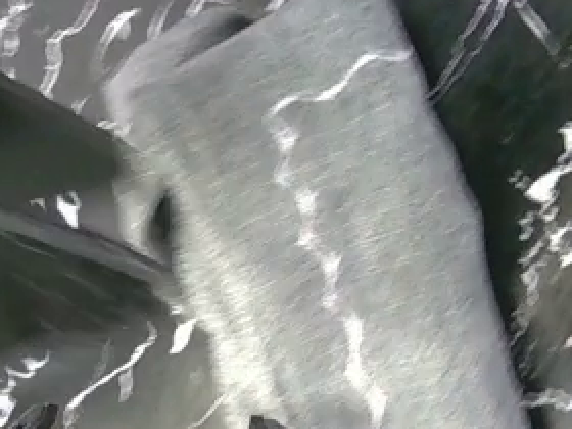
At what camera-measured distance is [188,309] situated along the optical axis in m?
0.278

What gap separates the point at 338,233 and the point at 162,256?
60mm

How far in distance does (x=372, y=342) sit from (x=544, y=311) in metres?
0.045

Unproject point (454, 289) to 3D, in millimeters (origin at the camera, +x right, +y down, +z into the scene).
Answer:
(44, 20, 219)

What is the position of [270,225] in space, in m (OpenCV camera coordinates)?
(-0.005, 0.003, 0.226)

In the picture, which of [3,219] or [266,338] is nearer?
[3,219]

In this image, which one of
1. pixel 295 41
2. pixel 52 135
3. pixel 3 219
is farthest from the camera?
pixel 295 41

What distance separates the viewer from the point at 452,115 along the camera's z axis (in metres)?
0.236

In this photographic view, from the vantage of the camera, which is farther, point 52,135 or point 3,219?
point 52,135

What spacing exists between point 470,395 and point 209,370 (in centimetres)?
9.5

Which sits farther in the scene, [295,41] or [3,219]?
[295,41]

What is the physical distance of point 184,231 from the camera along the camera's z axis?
0.781ft

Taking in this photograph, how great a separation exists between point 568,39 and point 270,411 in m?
0.126

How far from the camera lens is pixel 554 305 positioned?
0.727ft

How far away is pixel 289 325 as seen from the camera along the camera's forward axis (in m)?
0.232

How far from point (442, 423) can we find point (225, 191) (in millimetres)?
86

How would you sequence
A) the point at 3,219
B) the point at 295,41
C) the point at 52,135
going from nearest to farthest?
the point at 3,219, the point at 52,135, the point at 295,41

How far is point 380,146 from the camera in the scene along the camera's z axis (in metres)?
0.220

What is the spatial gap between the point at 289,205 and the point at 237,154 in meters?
0.020

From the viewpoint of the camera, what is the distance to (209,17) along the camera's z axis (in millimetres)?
244

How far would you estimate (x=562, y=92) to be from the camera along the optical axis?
8.75 inches

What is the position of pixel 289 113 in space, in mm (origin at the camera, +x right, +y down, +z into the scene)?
(0, -26, 218)

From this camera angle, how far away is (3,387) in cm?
32.7
